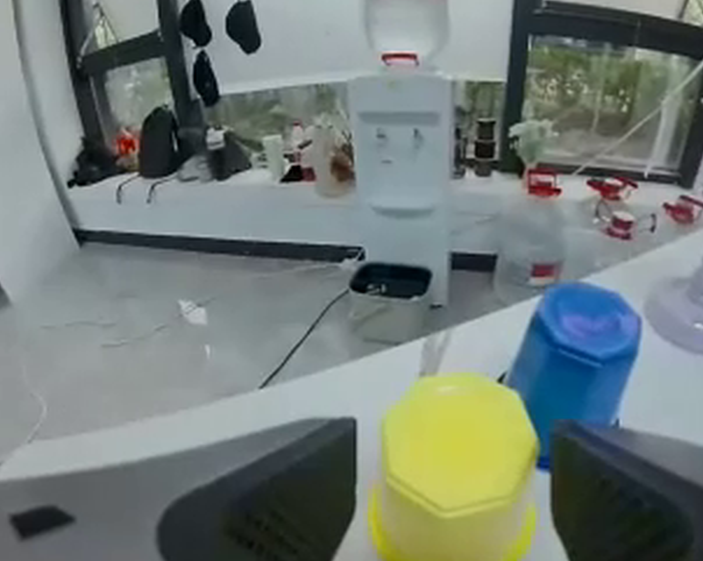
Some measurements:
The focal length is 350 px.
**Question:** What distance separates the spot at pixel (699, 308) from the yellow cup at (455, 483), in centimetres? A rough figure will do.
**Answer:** Somewhere around 23 centimetres.

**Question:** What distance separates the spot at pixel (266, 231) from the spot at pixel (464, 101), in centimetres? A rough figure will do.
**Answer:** Somewhere around 111 centimetres.

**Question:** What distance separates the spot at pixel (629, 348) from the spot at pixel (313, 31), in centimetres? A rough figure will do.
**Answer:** Somewhere around 177 centimetres.

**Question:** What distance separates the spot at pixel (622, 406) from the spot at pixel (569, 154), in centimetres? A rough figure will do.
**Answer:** Somewhere around 160 centimetres.

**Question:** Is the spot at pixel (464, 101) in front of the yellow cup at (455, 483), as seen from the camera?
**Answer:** No

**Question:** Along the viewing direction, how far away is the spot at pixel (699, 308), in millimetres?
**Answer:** The depth is 170 millimetres.

